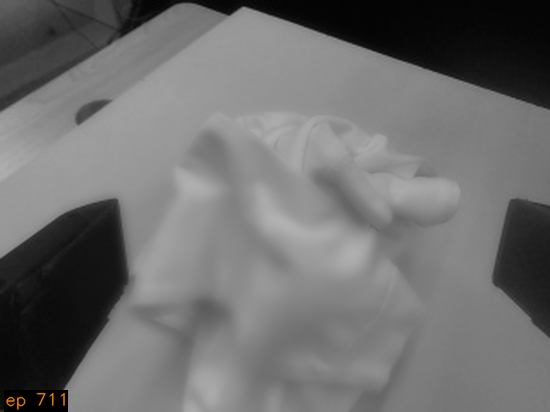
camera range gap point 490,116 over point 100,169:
7.0 cm
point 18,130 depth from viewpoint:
36.3 cm
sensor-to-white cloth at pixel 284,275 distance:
17.2 cm
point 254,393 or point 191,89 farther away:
point 191,89
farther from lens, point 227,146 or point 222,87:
point 222,87
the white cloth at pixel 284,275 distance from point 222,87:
27.4 cm
